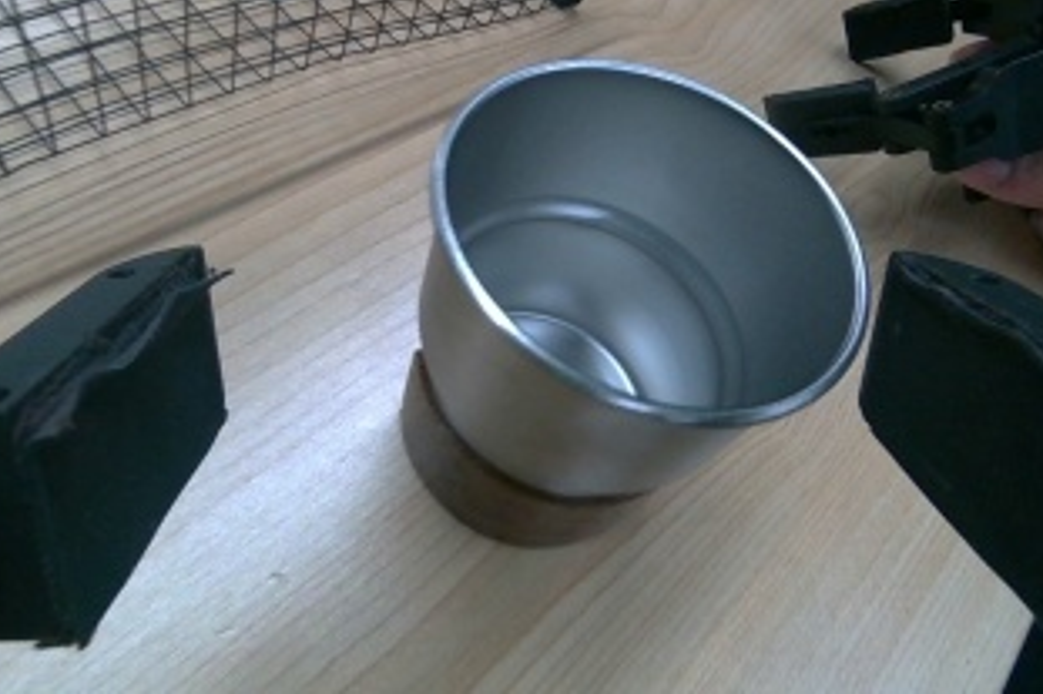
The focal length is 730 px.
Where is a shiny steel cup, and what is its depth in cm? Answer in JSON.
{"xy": [642, 310], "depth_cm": 18.5}
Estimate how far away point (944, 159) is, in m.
0.218
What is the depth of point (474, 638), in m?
0.158
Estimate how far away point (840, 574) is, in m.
0.185
